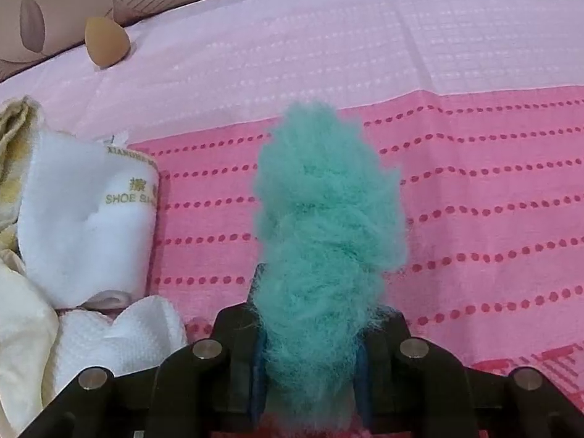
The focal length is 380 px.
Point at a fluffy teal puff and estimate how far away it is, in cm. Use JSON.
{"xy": [331, 221], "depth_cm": 8.6}
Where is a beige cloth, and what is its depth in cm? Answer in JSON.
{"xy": [12, 143], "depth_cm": 16.2}
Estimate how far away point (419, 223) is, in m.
0.142
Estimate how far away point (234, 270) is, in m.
0.145
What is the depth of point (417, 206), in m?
0.147
